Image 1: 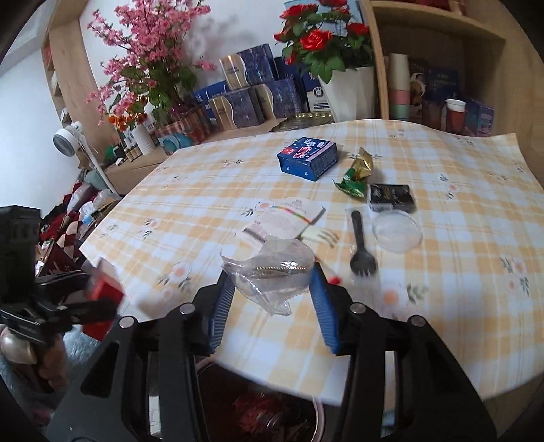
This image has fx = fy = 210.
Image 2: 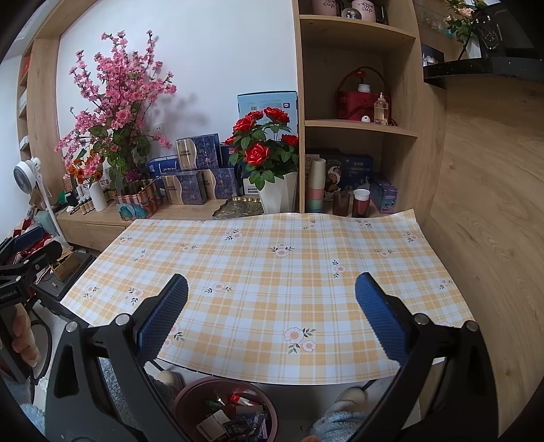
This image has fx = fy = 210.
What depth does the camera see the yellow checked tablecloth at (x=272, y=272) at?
Roughly 54.9 cm from the viewpoint.
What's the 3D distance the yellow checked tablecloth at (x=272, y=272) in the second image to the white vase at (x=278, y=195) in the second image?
About 32.4 cm, straight-line.
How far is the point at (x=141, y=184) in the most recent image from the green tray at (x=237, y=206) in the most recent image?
They're about 59.1 cm apart.
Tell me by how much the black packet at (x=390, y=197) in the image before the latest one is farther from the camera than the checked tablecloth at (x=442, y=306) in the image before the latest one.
I'd say 10.8 cm.
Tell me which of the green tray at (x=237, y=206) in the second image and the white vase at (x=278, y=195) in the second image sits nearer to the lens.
The white vase is in front.
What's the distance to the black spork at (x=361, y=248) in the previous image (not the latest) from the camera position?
22.6 cm, roughly.
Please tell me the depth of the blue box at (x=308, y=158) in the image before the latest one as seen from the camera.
About 34.1 cm.
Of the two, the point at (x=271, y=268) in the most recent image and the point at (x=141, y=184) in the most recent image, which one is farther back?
It would be the point at (x=141, y=184) in the most recent image.
